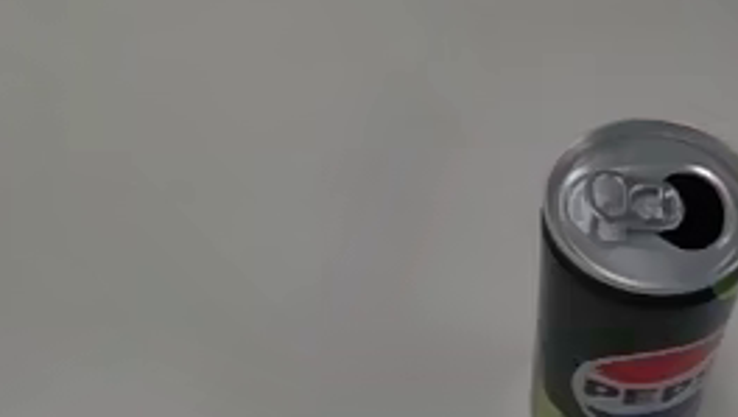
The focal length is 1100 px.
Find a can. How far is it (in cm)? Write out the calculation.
Location: (638, 256)
Endpoints: (541, 296), (733, 305)
Span in the image = sqrt((733 - 541)^2 + (305 - 296)^2) = 192 px
Actual span ≈ 4.7 cm
Distance from the camera = focal length * actual span / span in the image = 1100 * 4.7 / 192 = 26.9 cm
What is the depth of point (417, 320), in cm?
36.7
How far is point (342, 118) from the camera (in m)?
0.42
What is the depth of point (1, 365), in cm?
36.3
